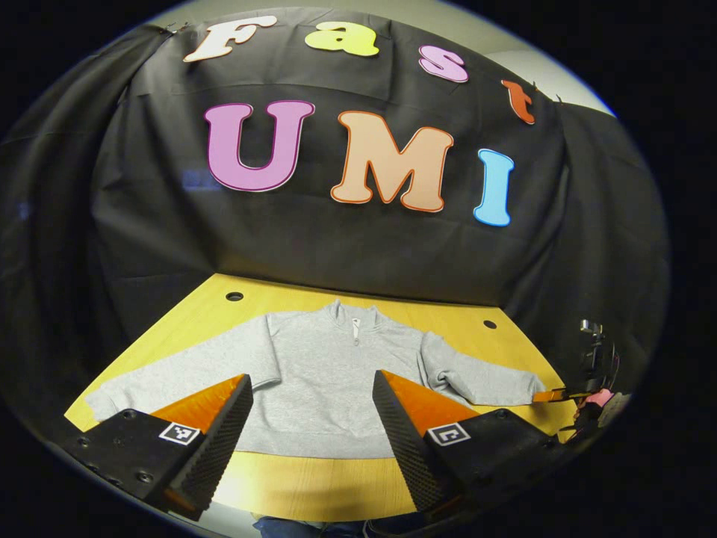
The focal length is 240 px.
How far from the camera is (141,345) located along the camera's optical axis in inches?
12.77

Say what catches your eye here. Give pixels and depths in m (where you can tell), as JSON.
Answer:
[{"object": "black cloth wall", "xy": [316, 240], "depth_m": 0.654}, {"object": "sleeve", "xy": [480, 377], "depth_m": 0.437}, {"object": "yellow wooden desk", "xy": [316, 486]}, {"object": "grey sweatshirt", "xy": [323, 373], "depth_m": 0.411}]

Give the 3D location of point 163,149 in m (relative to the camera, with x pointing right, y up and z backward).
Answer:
(-0.548, 0.417, -0.442)

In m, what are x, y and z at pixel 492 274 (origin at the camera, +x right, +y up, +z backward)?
(0.474, -0.018, -0.747)

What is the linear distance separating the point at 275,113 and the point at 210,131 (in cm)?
19.6

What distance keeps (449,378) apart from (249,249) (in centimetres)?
64.7

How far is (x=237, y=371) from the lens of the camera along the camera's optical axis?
0.354 metres

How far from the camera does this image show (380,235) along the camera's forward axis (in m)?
0.663

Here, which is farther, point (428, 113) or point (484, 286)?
point (484, 286)

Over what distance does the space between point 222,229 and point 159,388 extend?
52.6cm

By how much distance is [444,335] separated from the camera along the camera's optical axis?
0.606 m

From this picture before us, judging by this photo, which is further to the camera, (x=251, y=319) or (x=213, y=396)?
(x=251, y=319)

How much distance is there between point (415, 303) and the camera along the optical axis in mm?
757

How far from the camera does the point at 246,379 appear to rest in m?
0.120

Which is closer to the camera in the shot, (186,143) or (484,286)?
(186,143)

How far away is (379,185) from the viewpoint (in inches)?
23.40

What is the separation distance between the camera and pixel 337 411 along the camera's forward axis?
1.089ft

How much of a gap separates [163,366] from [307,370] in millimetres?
287
